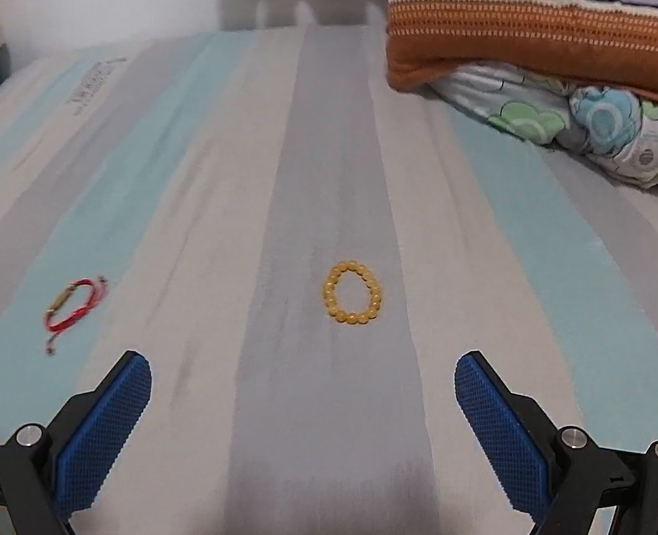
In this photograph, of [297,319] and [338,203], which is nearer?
[297,319]

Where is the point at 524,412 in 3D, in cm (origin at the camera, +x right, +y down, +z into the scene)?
(4.9, 3.6, 8.0)

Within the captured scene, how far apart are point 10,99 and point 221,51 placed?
0.638 m

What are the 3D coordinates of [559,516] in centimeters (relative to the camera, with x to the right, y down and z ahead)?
(4.1, 4.4, 4.7)

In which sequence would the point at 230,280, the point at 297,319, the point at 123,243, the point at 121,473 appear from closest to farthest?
the point at 121,473, the point at 297,319, the point at 230,280, the point at 123,243

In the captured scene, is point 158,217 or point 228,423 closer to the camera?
point 228,423

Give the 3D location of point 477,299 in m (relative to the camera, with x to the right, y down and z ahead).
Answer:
(0.146, 0.032, 0.354)

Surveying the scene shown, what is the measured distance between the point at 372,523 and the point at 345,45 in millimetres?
915

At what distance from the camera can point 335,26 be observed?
862mm

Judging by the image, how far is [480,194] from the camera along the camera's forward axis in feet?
1.573

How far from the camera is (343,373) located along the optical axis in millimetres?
300

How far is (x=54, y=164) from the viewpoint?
524 mm

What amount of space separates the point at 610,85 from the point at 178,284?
688mm

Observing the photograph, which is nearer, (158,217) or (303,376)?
(303,376)

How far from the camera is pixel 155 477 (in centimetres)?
22.9

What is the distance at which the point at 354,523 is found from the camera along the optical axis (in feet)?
0.716

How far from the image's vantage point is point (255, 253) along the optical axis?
393 mm

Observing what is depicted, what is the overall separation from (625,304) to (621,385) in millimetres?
114

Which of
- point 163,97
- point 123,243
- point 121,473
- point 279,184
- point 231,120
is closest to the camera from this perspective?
point 121,473

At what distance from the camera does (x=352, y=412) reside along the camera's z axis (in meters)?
0.276

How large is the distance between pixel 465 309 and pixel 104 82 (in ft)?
3.016

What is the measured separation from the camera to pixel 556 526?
0.045m

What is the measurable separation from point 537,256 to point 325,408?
300 millimetres
